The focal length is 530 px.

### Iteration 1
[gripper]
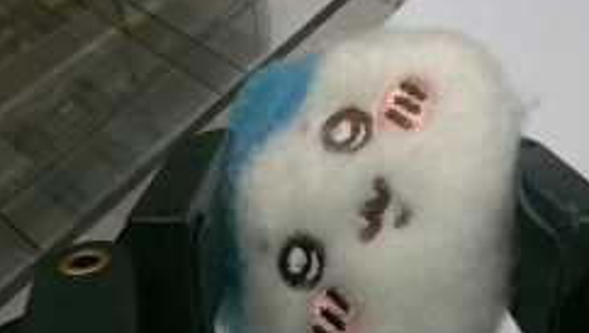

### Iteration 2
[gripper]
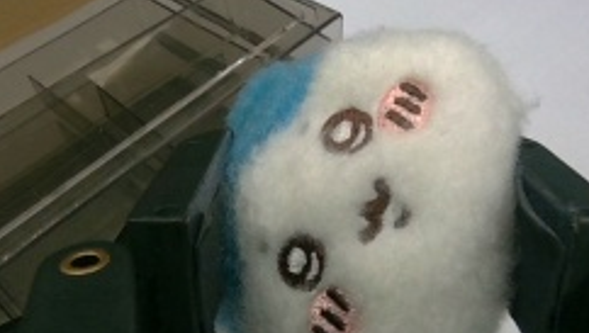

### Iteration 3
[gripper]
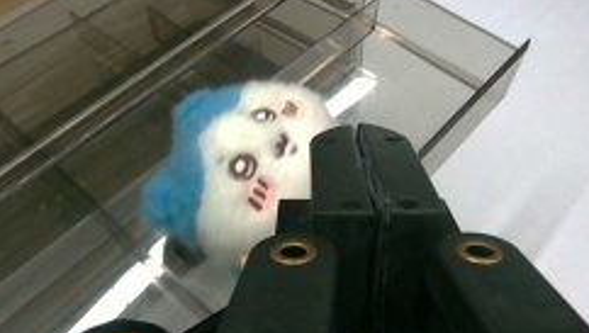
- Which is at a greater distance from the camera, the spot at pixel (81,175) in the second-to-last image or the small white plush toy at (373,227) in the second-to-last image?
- the spot at pixel (81,175) in the second-to-last image
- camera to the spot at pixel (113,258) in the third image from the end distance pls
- 7.4 centimeters
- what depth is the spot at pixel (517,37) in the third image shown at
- 34.5 centimeters
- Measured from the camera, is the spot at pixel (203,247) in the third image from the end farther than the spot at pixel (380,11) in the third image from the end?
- no
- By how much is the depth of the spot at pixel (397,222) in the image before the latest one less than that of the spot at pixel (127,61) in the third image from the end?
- 12.1 centimeters
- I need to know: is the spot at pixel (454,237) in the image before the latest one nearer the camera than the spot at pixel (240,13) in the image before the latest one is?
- yes
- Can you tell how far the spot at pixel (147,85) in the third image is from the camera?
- 17.3 centimeters
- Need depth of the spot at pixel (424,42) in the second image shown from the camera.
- 9.6 centimeters
